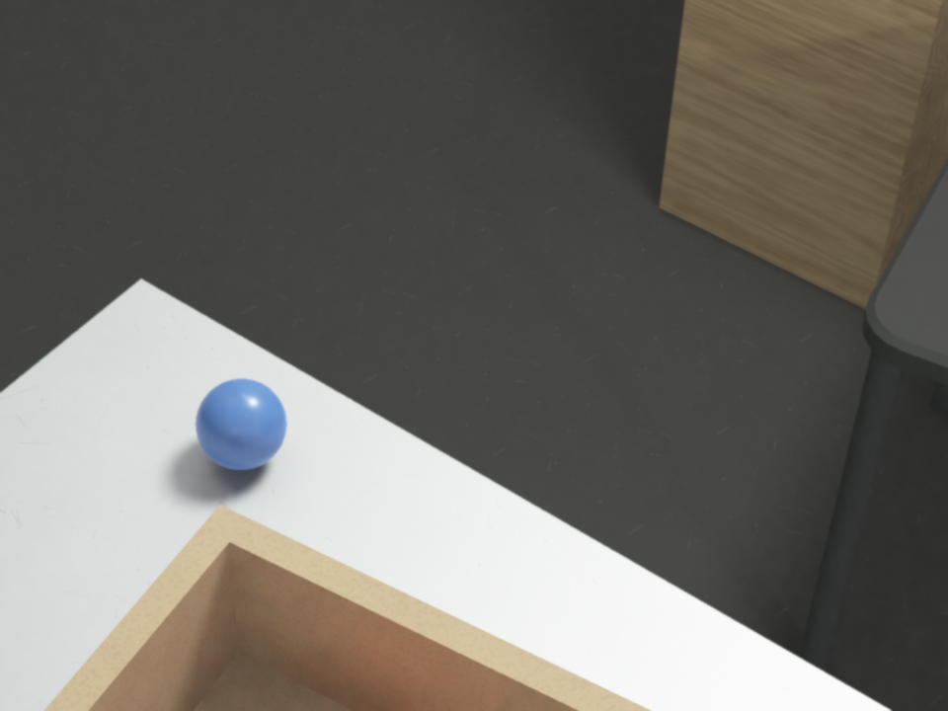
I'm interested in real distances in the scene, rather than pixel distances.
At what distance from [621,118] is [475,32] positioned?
236 mm

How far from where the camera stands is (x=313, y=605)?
80.9 centimetres

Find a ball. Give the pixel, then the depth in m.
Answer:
(241,424), 0.905 m

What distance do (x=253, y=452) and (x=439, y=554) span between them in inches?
3.58

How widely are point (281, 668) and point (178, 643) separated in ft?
0.202

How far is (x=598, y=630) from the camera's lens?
0.879 metres

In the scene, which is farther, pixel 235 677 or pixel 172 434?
pixel 172 434

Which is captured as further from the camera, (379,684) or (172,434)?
(172,434)

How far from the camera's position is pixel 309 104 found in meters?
2.523

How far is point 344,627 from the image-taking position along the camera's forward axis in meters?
0.807

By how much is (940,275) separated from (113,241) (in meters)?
1.018

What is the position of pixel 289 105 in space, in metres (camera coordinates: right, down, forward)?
(-0.218, -0.297, 2.521)

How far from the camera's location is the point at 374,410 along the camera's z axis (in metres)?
2.188

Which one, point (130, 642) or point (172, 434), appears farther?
point (172, 434)

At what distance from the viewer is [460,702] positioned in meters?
0.799

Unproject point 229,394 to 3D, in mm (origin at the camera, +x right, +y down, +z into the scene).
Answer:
(-105, 17, 911)

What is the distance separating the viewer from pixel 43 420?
3.117ft

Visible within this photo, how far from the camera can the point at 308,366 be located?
222.8 centimetres
